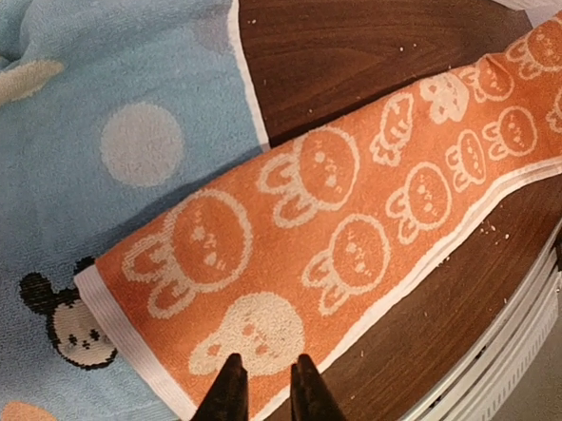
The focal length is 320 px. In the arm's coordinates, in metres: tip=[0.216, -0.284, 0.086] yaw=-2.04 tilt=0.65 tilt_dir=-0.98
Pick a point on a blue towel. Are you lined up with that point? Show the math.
Blue towel: at (104, 98)
Going straight down, the gripper lands at: (224, 322)
Offset right in the image ≈ -0.069 m
Offset up in the image ≈ 0.114 m
Image right, in the arm's axes = (cos(yaw), sin(yaw)) = (cos(-2.04), sin(-2.04)) = (-0.452, -0.892)
Image up, in the arm's axes = (-sin(yaw), cos(yaw)) = (0.892, -0.452)
Move = offset right × image right + offset up × image up = -0.069 × (-0.452, -0.892) + 0.114 × (0.892, -0.452) = (0.133, 0.010) m
Goal = tip + move = (0.216, -0.284) + (0.133, 0.010) = (0.349, -0.274) m
Length of the move = √(0.133² + 0.010²) = 0.133 m
Lined up (within 0.02 m)? 0.133 ≥ 0.02, so no
